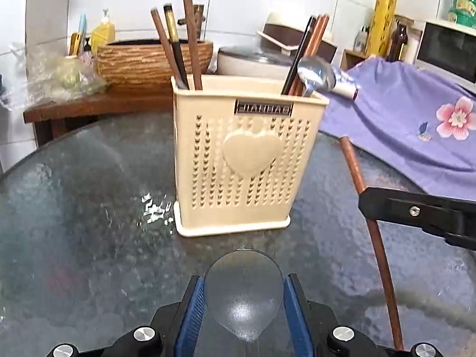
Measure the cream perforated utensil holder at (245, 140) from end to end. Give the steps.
Real span ≈ 17.0 cm
Edges: (250, 77), (252, 230)
Span in pixels = √((252 − 250)² + (230 − 77)²) = 153 px
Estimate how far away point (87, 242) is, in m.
0.266
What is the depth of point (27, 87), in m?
0.567
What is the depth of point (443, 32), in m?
0.712
